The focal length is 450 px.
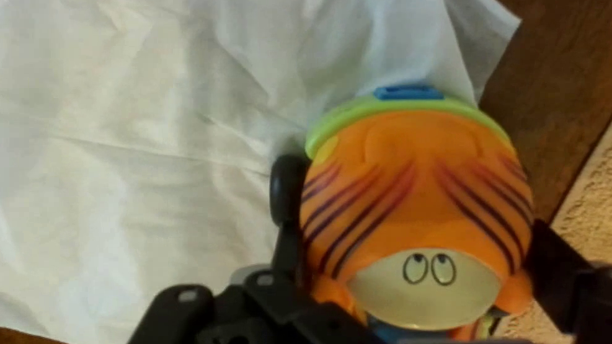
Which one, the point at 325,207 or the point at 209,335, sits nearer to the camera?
the point at 209,335

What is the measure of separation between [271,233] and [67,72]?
9.0 cm

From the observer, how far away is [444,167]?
0.13 meters

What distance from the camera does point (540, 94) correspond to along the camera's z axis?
16.6cm

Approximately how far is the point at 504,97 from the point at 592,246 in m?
0.08

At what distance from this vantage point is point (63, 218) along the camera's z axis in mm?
181

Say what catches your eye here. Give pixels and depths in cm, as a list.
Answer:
- car toy [416,197]: 12.6 cm

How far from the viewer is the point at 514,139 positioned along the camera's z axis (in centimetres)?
17.2

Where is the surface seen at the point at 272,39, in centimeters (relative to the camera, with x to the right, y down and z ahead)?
(-1.1, -4.5, 15.5)

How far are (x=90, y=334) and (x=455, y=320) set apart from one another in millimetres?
158

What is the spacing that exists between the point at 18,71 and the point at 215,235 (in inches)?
3.41

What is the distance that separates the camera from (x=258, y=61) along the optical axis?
0.16 m

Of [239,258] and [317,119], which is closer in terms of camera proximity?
[317,119]

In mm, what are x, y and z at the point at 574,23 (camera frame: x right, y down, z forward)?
(94, -52, 156)

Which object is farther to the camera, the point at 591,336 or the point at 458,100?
the point at 458,100

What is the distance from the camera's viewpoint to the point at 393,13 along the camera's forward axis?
14.3cm

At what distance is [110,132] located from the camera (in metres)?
0.17

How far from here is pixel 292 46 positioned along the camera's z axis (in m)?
0.15
